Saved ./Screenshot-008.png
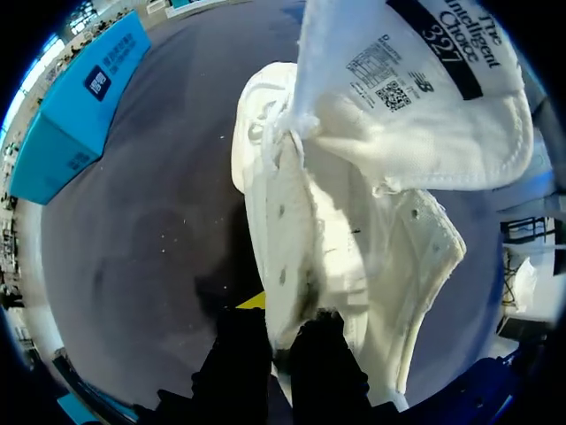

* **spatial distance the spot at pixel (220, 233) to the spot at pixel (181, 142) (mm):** 110
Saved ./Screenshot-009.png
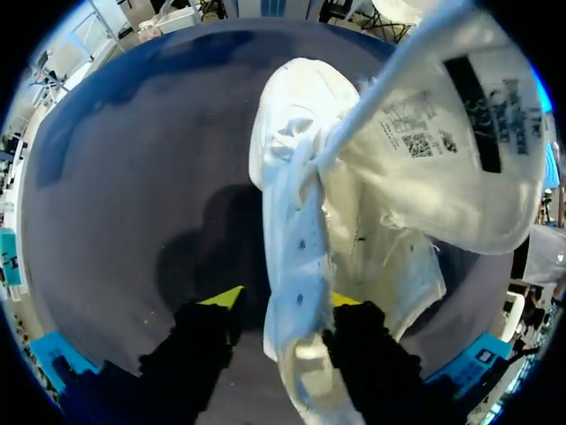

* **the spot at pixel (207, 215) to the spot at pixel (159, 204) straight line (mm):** 53
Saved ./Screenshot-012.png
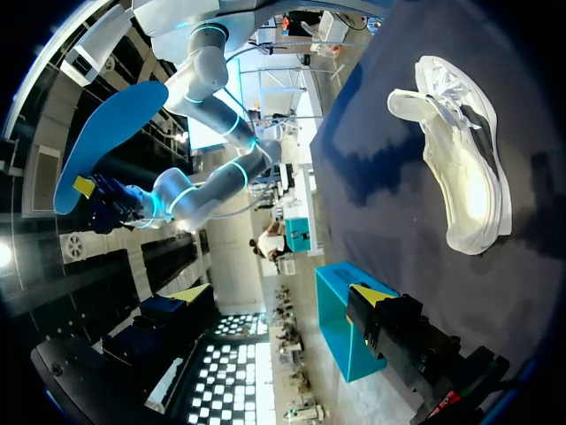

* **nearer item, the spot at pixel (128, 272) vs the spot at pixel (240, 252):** spot at pixel (128, 272)
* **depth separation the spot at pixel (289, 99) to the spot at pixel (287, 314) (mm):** 4269
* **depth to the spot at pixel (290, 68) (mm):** 2240
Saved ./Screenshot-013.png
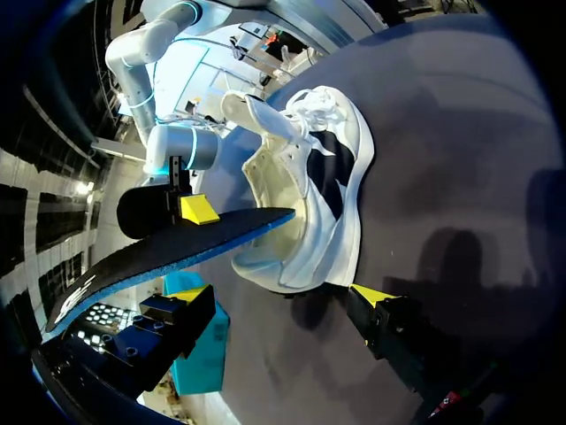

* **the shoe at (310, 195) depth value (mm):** 158
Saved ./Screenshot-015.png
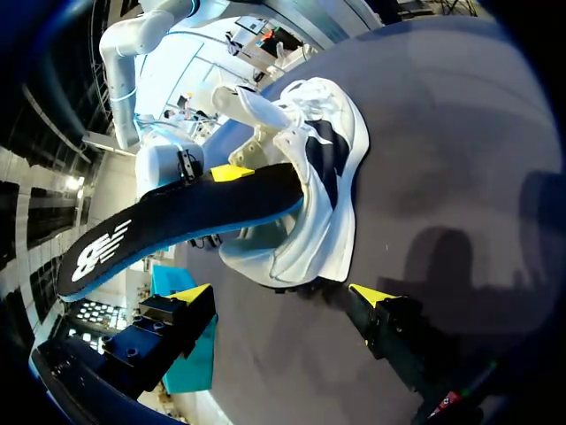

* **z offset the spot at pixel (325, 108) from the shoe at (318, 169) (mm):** 27
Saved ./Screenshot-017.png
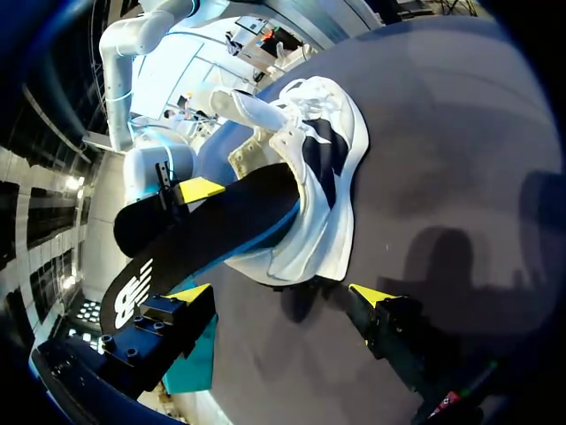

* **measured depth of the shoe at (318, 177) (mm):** 159
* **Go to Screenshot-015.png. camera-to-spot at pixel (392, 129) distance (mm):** 174
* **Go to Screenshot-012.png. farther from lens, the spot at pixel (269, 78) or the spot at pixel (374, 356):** spot at pixel (269, 78)
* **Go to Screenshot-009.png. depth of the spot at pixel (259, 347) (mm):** 154
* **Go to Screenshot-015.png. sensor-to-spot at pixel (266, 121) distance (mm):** 144
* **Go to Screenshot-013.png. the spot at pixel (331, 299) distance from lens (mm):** 205
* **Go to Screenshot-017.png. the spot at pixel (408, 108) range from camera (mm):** 158
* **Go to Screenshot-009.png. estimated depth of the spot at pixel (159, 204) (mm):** 152
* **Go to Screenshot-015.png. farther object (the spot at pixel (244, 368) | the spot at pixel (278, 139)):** spot at pixel (244, 368)
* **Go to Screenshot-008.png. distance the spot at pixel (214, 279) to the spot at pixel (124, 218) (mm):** 127
